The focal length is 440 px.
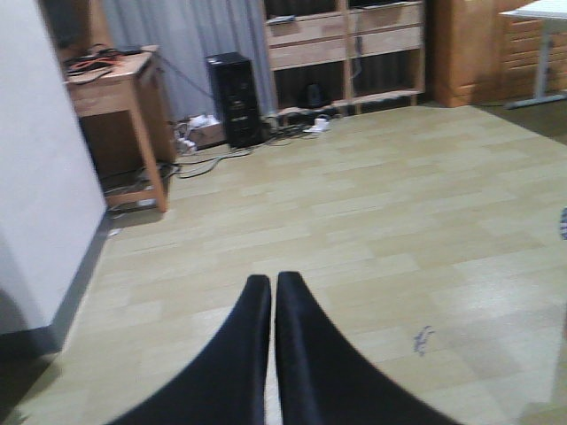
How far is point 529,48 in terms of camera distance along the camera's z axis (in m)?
3.260

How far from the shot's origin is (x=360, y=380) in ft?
0.228

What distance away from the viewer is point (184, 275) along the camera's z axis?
176.0 cm

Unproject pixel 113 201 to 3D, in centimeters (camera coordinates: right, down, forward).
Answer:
(-81.5, 3.6, 226.2)

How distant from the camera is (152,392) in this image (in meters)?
1.258

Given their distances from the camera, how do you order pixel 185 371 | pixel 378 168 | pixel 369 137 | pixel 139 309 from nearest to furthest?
pixel 185 371
pixel 139 309
pixel 378 168
pixel 369 137

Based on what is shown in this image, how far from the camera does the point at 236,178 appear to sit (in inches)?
103.08

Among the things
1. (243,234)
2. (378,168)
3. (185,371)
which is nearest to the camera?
(185,371)

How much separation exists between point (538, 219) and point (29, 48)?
6.941ft

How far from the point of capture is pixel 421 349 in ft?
4.186

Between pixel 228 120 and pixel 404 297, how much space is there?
6.215ft

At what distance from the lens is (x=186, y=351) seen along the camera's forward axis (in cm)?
138.7

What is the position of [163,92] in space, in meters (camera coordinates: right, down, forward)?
(-0.742, -0.695, 2.991)

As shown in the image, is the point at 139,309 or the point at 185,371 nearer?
the point at 185,371

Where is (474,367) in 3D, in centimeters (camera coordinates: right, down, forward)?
(54.4, 46.8, 119.3)

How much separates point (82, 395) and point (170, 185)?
4.924 feet

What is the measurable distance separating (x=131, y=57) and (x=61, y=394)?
72.75 inches

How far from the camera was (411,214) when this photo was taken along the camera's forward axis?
197.9cm

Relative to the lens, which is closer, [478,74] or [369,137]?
[369,137]

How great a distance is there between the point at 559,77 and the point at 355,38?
5.337ft

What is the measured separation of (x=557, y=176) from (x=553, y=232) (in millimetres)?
571

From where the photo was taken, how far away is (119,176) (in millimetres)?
2880

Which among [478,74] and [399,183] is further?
[478,74]
